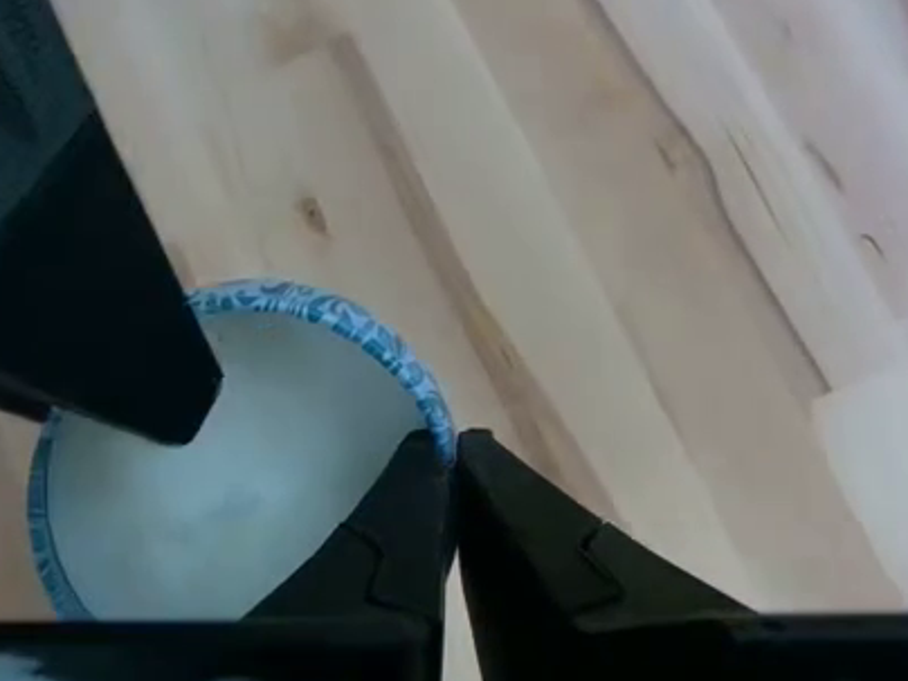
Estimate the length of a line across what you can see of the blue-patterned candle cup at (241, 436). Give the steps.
Physical size ≈ 6.0 cm
Edge pixels: (44, 580), (389, 329)
Size in the image = √((389 - 44)² + (580 - 329)²) = 427 px
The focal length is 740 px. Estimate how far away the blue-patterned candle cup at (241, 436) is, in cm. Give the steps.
Depth = focal length × physical size / size in the image = 740 × 6.0 / 427 = 10.4 cm
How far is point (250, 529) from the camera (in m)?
0.109
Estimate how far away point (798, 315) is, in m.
0.273
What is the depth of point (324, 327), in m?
0.108
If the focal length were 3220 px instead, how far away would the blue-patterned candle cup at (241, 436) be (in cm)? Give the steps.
Depth = focal length × physical size / size in the image = 3220 × 6.0 / 427 = 45.2 cm
